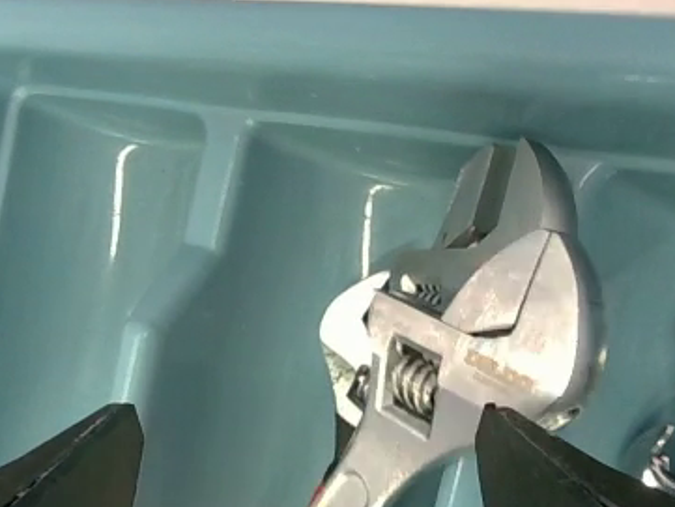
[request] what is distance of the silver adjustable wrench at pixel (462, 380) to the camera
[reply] 19.1 cm
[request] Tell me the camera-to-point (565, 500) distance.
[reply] 9.5 cm
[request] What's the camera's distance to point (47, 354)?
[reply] 33.0 cm
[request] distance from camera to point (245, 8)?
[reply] 22.3 cm
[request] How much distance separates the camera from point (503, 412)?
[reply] 13.4 cm
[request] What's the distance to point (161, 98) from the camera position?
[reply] 27.8 cm
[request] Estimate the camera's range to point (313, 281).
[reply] 28.2 cm
